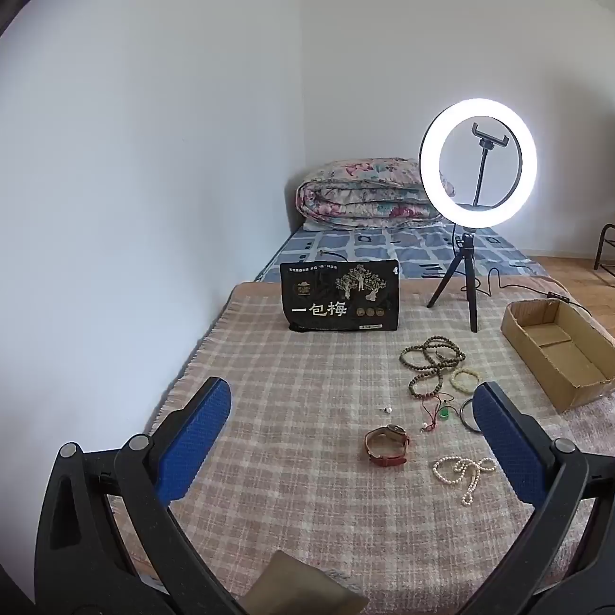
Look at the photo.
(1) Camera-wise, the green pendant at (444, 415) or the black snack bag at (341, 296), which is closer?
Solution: the green pendant
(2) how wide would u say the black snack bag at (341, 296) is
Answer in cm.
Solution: approximately 14.2 centimetres
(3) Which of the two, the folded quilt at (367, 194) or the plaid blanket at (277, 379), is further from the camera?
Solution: the folded quilt
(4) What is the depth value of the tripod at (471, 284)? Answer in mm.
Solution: approximately 578 millimetres
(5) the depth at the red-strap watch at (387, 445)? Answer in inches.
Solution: approximately 14.1 inches
